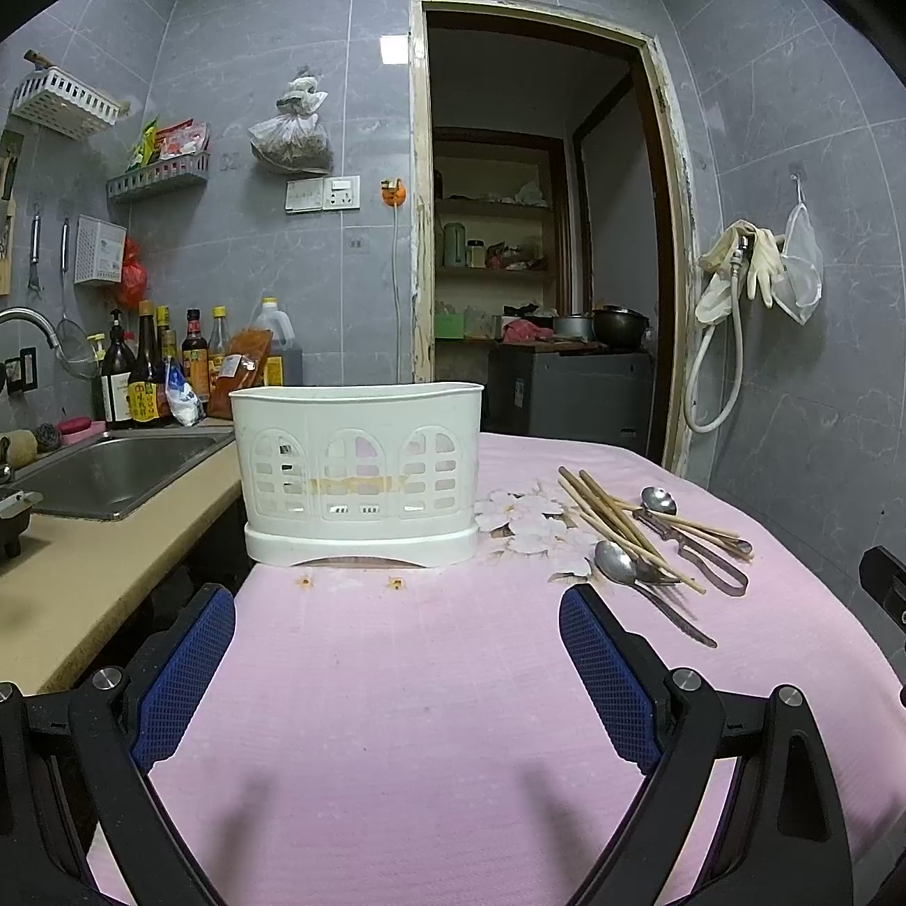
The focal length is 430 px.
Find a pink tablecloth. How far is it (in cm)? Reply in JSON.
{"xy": [391, 697], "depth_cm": 18.4}
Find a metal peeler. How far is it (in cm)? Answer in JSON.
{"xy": [708, 555], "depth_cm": 28.5}
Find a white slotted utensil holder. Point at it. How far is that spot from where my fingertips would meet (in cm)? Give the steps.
Where the fingertips would meet: at (391, 581), depth ≈ 13.1 cm
White slotted utensil holder: at (359, 471), depth ≈ 28.9 cm
Ahead = object depth - fingertip depth = 28.9 - 13.1 = 15.8 cm
Right of the fingertips ≈ -2.2 cm
Down from the fingertips ≈ -3.4 cm
Total distance = sqrt(ahead^2 + right^2 + down^2) = sqrt(15.8^2 + (-2.2)^2 + (-3.4)^2) = 16.3 cm
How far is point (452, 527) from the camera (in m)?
0.312
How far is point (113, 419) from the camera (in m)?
0.771
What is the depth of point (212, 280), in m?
0.886
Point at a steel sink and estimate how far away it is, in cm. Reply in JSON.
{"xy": [112, 474], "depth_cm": 72.3}
